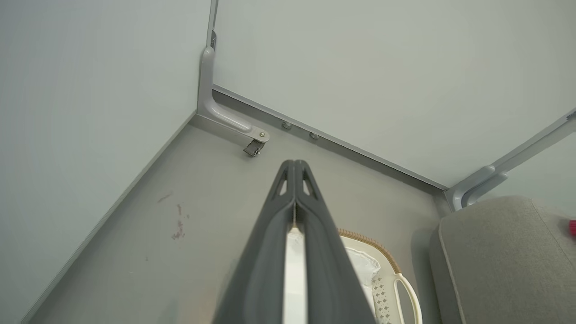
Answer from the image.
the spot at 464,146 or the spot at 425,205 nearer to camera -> the spot at 464,146
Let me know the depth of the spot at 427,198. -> about 33.3 inches
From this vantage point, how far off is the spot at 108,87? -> about 10.1 inches
